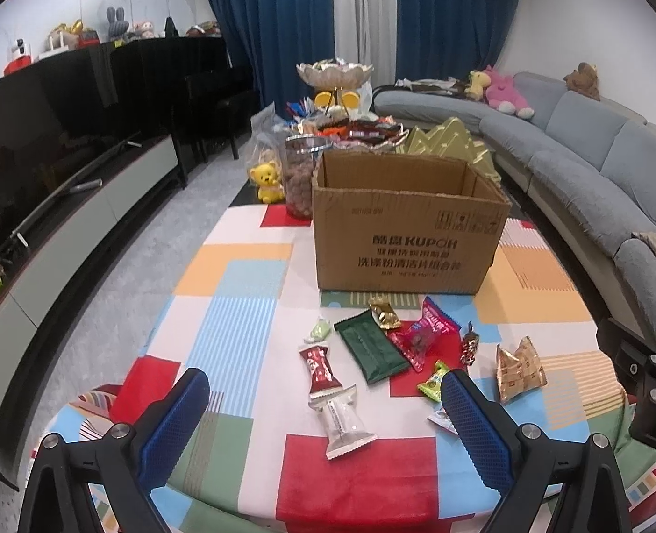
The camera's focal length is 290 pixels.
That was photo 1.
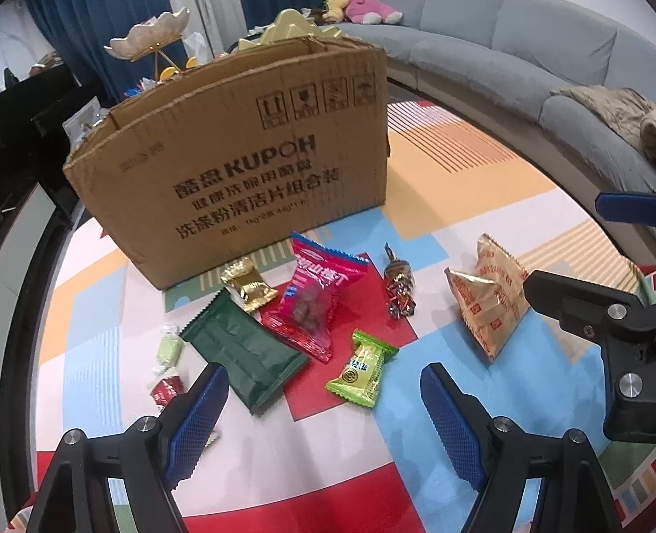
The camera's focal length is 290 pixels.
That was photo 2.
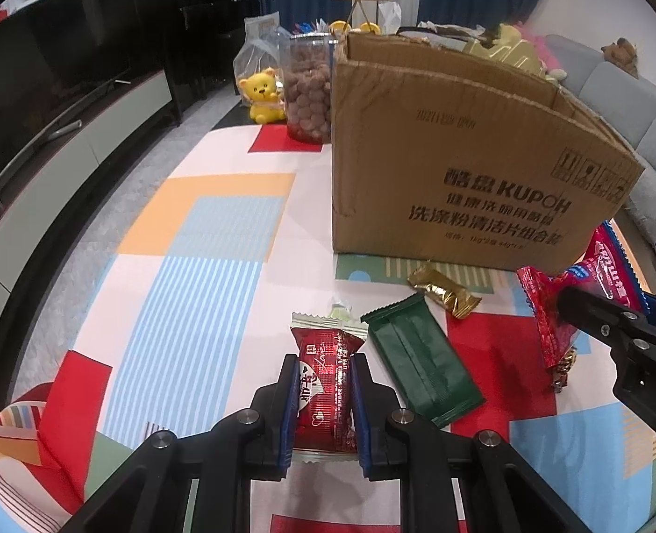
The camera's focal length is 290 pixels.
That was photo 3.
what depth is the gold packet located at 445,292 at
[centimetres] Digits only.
20.3
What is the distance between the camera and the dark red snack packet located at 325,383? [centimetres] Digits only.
10.4
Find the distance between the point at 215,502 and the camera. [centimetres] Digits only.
4.2
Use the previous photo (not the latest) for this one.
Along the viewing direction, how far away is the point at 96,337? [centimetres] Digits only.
21.8
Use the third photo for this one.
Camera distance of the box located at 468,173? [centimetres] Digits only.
15.2
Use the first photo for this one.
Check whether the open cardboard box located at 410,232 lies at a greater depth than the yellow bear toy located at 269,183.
Nope
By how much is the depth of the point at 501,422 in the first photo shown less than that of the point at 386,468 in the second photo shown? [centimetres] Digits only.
6.7
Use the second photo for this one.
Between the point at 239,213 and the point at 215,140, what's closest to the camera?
point at 215,140
